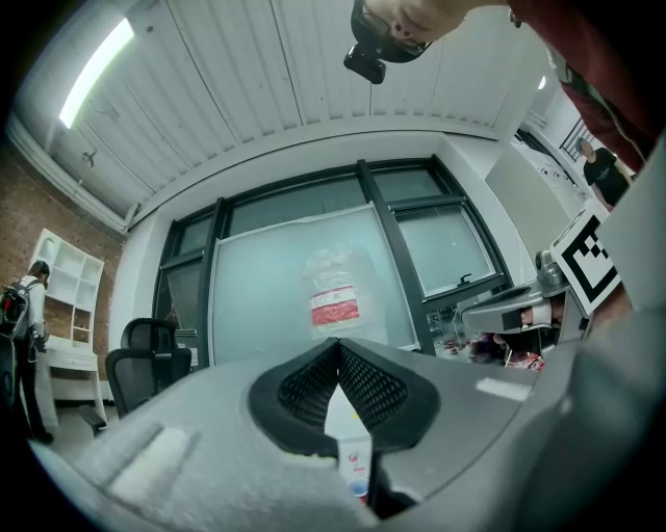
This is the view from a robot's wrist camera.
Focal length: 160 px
Operator: Checking: how far is the spot at pixel (244, 176) from my camera right now?
Robot: around 141.1 cm
Operator: Has the spot at pixel (416, 239) got more than 50 cm of space between it and the camera?
Robot: yes
Operator: What is the distance between the camera and the spot at pixel (241, 245)?
Robot: around 136.5 cm
Operator: What is the depth value of the spot at pixel (479, 274)?
Robot: around 103.8 cm
